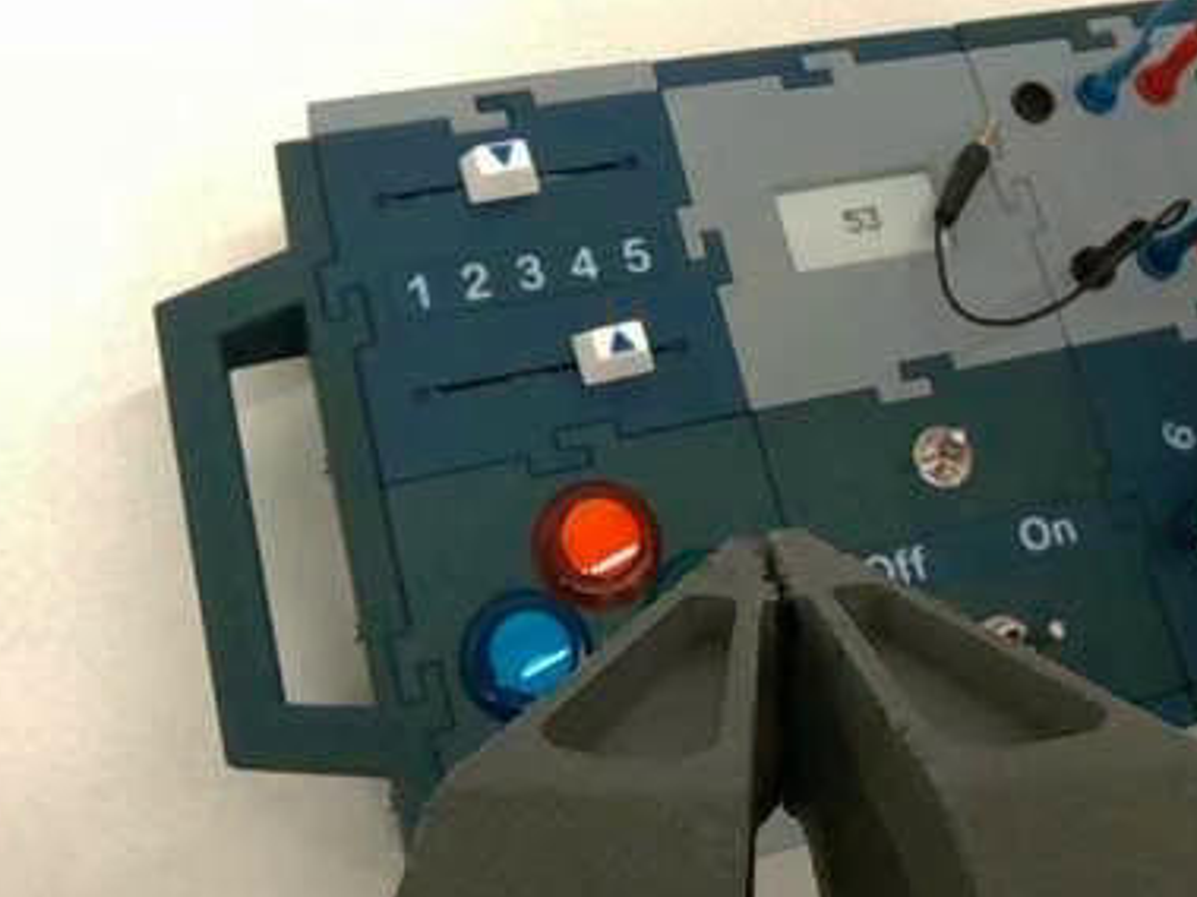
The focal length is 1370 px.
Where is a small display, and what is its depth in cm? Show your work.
Position in the image: (860, 225)
Edges: (785, 233), (929, 211)
Span in pixels = √((929 - 785)² + (233 - 211)²) = 146 px
Physical span ≈ 4.5 cm
Distance from the camera = focal length · physical span / span in pixels = 1370 · 4.5 / 146 = 42.2 cm
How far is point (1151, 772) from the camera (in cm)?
8.3
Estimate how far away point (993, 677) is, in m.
0.098
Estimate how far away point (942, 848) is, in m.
0.079
